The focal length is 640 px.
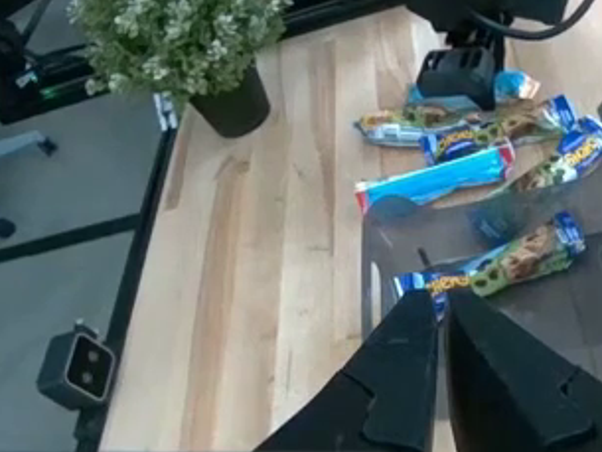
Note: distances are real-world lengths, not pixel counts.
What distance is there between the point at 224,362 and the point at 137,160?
5.893ft

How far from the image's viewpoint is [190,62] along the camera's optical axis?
21.81 inches

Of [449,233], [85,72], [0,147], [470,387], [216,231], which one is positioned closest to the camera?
[470,387]

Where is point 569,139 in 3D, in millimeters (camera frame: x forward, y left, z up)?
(483, -212, 69)

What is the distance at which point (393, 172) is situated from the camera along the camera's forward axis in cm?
56.3

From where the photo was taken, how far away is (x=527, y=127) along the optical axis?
51.4 cm

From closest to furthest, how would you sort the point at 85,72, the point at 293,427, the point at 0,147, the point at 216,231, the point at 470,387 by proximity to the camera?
the point at 293,427, the point at 470,387, the point at 216,231, the point at 85,72, the point at 0,147

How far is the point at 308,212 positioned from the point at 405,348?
49.5 centimetres

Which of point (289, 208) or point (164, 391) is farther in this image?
point (289, 208)

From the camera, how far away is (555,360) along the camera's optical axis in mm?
75

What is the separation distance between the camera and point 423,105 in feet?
1.891

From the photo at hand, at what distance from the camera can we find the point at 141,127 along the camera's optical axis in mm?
2338

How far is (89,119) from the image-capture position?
250.8 centimetres

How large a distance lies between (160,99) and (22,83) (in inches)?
8.88

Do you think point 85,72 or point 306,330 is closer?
point 306,330

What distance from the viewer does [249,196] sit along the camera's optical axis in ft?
2.032

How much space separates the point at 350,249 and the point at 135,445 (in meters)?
0.217

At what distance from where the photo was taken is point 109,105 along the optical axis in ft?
8.269

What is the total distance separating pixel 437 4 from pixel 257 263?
10.42 inches

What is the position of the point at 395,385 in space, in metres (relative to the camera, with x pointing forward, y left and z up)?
(0.071, -0.011, -0.018)

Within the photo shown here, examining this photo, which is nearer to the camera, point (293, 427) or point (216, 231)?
point (293, 427)

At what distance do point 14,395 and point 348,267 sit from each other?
1504 millimetres

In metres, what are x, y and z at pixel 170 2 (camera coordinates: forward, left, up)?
(0.535, 0.104, 0.181)
